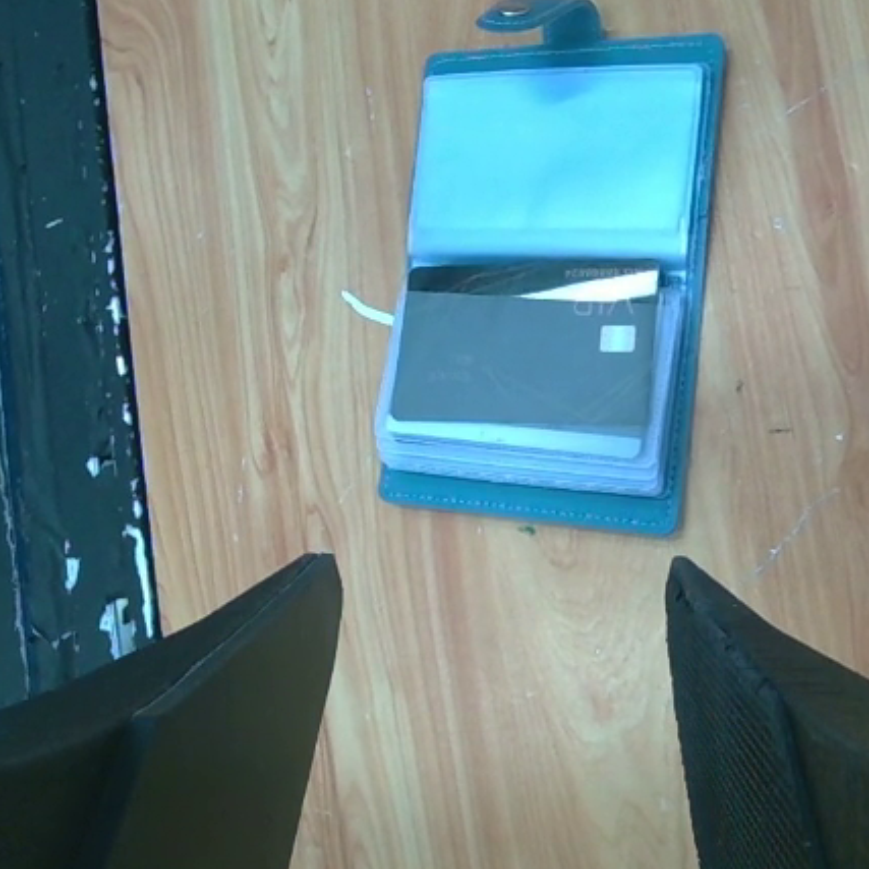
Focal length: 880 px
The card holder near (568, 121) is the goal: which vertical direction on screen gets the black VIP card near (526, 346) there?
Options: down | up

up

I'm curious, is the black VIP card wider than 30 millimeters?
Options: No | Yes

Yes

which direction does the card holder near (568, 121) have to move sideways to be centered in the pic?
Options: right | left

left

